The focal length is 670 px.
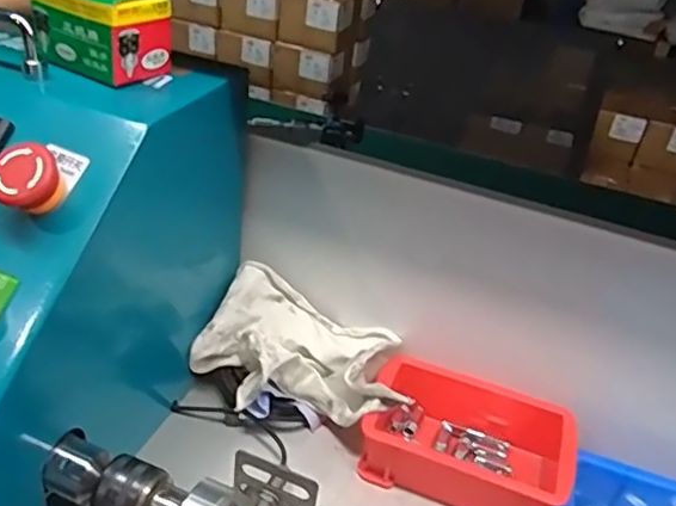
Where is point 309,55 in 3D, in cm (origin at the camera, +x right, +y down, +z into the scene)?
(-9.2, -62.2, 213.2)

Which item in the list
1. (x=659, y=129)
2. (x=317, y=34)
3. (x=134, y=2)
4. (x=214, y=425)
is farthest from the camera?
(x=659, y=129)

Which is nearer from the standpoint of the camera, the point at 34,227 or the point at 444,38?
the point at 34,227

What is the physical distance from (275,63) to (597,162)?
1.21 m

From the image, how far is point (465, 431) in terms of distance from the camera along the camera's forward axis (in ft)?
1.81

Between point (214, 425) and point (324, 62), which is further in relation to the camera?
point (324, 62)

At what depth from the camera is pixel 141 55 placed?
1.420 ft

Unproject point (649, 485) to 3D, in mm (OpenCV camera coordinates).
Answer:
(234, 176, 515)

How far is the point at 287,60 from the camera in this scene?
219.4 centimetres

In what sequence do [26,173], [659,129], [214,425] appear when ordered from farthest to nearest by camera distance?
[659,129] → [214,425] → [26,173]

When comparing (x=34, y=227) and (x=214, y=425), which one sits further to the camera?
(x=214, y=425)

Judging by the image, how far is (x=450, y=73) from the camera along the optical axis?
2.26 meters

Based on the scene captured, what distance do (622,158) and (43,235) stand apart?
2.38 metres

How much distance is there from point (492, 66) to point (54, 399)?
1993 mm

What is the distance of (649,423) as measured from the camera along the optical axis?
59.6cm

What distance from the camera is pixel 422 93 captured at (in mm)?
2274

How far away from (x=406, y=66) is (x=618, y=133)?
77.8 cm

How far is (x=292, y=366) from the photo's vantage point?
21.64 inches

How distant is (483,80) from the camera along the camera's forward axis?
7.368ft

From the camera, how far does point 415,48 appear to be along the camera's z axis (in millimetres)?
2250

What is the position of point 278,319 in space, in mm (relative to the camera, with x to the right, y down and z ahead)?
(-52, 58, 580)

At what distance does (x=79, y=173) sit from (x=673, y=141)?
236.9cm

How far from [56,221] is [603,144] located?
2.37 metres
